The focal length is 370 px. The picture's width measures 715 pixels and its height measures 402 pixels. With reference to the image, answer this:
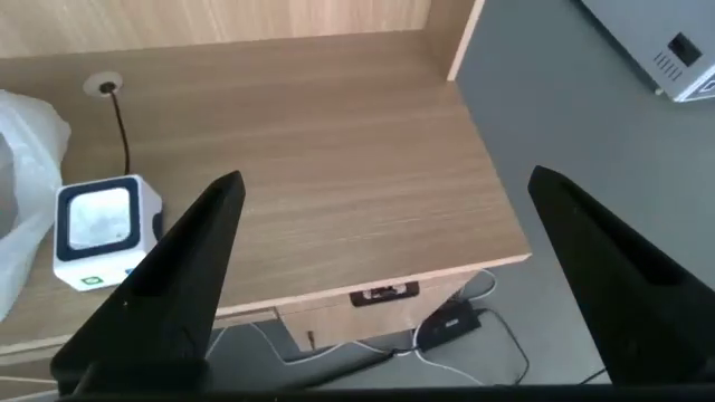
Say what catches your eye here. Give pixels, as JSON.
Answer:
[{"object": "scanner", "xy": [95, 228]}]

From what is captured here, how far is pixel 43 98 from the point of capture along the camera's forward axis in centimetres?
52.1

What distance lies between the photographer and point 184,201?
474 mm

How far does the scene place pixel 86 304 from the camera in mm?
420
